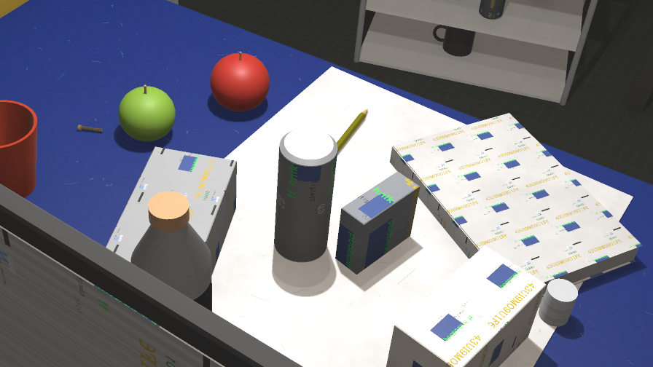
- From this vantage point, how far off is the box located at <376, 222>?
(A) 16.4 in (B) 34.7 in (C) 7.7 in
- (B)
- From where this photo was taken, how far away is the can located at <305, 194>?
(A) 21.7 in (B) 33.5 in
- (B)
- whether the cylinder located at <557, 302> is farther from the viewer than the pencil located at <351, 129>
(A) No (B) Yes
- (A)
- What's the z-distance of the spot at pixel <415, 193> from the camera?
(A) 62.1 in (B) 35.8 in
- (B)
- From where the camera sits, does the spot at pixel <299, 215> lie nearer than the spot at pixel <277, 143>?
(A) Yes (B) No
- (A)
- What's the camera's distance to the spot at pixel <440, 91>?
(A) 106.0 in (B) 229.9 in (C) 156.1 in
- (A)
